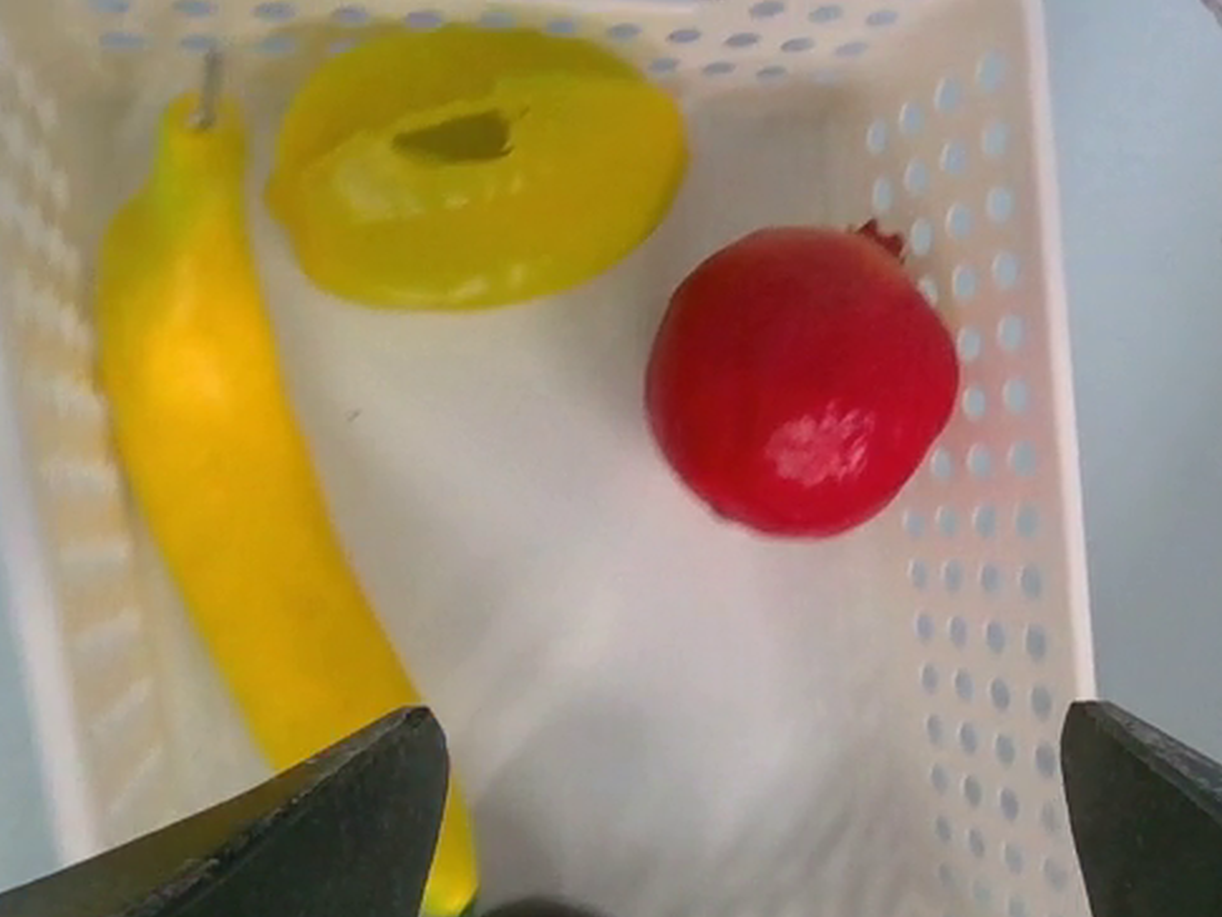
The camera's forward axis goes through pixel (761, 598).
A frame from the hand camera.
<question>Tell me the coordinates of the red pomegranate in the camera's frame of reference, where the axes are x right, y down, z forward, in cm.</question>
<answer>[0.9, -5.4, 23.6]</answer>
